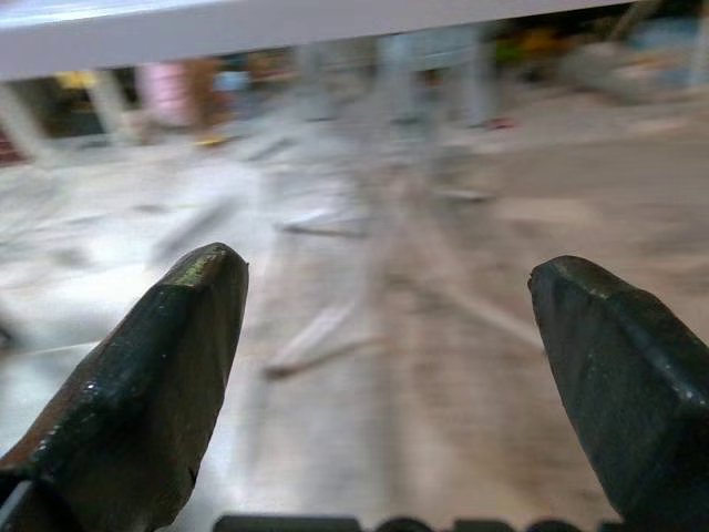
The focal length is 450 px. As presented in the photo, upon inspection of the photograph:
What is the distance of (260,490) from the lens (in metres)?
0.791

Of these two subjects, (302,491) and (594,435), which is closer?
(594,435)

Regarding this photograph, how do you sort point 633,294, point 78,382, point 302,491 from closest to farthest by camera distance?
point 78,382, point 633,294, point 302,491

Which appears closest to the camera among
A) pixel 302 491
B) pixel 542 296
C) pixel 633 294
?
pixel 633 294

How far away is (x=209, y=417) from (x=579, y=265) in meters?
0.078

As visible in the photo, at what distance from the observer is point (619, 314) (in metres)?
0.072

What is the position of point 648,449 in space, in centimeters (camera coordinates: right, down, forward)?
(4.2, 2.7, 6.4)

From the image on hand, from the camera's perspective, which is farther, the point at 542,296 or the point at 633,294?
the point at 542,296

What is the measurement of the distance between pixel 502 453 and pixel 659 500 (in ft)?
2.697

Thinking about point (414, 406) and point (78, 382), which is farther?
point (414, 406)

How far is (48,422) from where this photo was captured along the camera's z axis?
54 millimetres

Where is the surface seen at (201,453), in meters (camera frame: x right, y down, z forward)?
(-0.026, 0.032, 0.075)

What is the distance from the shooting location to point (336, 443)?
0.832m

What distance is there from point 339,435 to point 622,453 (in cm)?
82.8

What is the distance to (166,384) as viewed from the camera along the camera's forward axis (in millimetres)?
62

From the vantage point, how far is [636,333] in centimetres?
6.8

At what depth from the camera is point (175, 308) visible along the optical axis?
0.068m

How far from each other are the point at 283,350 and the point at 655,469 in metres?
0.958

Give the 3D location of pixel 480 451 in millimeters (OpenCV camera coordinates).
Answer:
(224, 337, 800)

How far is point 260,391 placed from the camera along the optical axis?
91.9cm

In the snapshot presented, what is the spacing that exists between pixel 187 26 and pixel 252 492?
73.6 cm

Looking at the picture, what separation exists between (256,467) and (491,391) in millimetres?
463

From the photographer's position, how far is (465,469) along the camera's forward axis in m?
0.785
